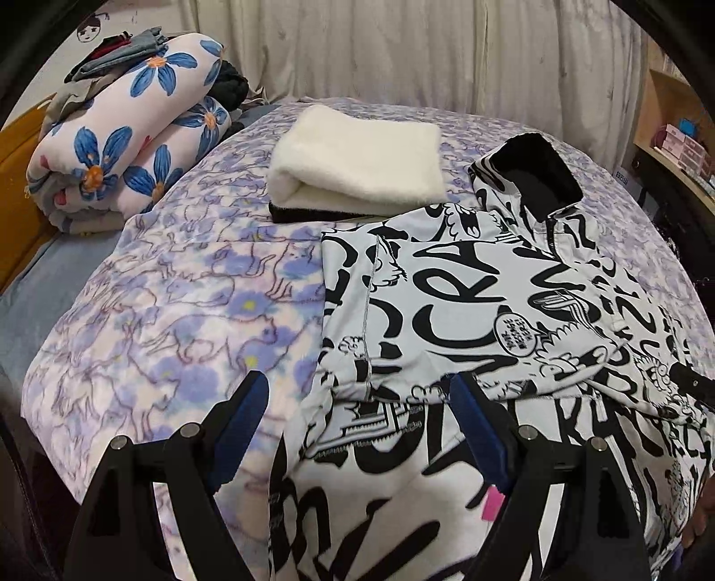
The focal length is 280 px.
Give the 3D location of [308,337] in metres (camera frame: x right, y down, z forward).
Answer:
(-0.049, 0.035, 0.285)

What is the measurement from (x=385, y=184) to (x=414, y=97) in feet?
3.69

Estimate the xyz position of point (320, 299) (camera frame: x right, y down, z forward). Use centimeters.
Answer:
(-4.1, -0.5, 31.7)

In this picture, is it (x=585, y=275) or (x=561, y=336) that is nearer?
(x=561, y=336)

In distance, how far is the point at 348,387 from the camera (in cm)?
20.6

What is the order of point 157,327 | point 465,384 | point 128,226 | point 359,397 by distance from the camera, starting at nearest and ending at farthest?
point 465,384, point 359,397, point 157,327, point 128,226

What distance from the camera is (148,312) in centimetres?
29.6

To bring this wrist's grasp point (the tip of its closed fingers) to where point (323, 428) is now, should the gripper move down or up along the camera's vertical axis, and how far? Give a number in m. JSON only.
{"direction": "down", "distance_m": 0.061}

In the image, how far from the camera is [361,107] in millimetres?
941

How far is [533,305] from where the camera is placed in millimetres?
270

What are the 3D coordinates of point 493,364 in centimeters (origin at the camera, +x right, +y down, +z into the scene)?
(13.1, 5.7, 23.5)

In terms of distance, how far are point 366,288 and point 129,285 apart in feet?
1.22

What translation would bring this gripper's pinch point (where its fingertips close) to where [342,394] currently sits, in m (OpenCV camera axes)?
(-0.010, 0.037, 0.078)

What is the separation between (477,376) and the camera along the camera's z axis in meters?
0.23

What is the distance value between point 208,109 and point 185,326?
808 millimetres

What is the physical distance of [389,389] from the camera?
8.68 inches

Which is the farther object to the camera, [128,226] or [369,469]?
[128,226]

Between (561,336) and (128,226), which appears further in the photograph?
(128,226)

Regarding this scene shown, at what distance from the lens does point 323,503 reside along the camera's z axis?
0.520 feet

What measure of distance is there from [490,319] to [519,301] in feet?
0.16

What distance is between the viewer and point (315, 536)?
137 mm

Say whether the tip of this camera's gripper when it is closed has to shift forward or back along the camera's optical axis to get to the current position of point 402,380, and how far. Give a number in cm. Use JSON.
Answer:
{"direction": "forward", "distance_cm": 9.1}

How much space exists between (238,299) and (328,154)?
10.24 inches

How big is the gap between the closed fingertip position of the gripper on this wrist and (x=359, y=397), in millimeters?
96

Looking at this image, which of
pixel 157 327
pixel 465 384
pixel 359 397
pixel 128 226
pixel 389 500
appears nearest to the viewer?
pixel 465 384

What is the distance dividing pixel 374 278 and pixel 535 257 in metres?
0.23

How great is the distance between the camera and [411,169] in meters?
0.38
